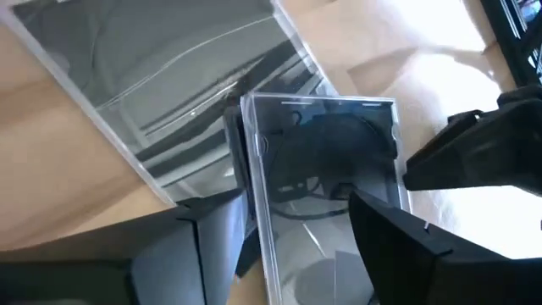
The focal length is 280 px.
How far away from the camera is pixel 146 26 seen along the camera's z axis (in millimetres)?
132

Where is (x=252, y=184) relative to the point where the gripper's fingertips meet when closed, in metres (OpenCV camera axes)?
(-0.020, -0.003, 0.026)

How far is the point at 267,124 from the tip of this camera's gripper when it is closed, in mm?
50

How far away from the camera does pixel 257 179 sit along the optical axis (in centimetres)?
13.6

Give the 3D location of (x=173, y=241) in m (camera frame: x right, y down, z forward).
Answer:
(-0.018, 0.016, 0.051)

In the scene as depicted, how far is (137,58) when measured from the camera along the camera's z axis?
0.13m

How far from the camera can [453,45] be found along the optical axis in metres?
0.34

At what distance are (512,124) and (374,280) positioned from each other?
13.1 centimetres

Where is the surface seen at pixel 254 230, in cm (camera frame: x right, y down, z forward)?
(-0.9, 3.8, 13.7)

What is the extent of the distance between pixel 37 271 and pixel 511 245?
1.414ft

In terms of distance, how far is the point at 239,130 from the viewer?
0.14 meters

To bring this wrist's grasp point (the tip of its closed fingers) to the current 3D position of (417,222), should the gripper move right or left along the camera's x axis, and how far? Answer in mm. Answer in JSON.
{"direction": "right", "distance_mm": 29}

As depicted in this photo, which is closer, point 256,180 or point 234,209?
point 234,209

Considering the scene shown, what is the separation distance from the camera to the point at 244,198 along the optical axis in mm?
100

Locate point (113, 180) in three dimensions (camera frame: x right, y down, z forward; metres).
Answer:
(-0.065, 0.011, 0.112)

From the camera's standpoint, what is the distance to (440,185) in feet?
0.53

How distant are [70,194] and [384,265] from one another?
113 millimetres

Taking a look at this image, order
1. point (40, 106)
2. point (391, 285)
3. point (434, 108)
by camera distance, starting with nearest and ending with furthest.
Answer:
point (391, 285), point (40, 106), point (434, 108)

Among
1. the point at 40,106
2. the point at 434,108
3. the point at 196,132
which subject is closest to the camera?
the point at 40,106

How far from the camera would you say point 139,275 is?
38 millimetres

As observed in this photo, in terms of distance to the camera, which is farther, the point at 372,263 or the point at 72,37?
the point at 72,37

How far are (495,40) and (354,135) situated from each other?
42.8cm

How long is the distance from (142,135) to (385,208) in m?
0.10

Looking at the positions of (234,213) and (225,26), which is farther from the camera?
(225,26)

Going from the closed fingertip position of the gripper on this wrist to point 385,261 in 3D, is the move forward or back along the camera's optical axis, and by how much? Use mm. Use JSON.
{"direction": "back", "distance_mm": 31}

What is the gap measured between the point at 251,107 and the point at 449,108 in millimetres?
254

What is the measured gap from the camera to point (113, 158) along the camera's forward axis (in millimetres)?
113
